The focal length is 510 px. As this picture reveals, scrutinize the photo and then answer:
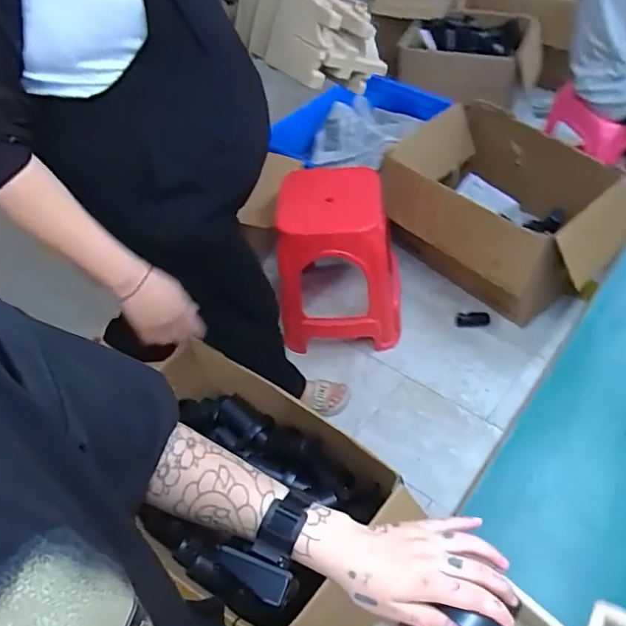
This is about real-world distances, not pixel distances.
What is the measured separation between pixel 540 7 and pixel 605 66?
3.651 ft

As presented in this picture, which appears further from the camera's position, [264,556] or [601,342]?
[601,342]

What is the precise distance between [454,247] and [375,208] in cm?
29.4

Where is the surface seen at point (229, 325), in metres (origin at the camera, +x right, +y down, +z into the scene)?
(-0.228, 0.042, 1.496)

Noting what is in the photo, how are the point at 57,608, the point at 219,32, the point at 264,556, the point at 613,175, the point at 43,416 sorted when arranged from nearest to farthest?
the point at 57,608 < the point at 43,416 < the point at 264,556 < the point at 219,32 < the point at 613,175

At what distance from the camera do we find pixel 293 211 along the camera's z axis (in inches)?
58.07

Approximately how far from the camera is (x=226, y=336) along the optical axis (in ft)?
4.962

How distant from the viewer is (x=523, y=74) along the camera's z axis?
2.240 m

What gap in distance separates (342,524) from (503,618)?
156 millimetres

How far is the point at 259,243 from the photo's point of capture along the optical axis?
1.622 m

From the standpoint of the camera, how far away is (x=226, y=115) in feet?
2.734

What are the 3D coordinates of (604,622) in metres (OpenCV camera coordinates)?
(0.260, 0.277, 0.413)

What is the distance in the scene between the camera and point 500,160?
70.03 inches

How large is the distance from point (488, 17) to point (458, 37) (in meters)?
0.189

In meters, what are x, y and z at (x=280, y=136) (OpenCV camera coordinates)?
(-0.112, -0.656, 2.045)

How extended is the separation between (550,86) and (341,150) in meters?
1.141

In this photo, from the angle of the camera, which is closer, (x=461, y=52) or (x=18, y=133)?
(x=18, y=133)

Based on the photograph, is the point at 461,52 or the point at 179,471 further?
the point at 461,52

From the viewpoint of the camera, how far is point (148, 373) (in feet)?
1.536

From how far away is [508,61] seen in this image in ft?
7.235

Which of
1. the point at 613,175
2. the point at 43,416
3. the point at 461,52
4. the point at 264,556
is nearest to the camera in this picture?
the point at 43,416

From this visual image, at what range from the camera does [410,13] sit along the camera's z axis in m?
2.480

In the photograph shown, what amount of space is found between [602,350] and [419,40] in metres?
1.984
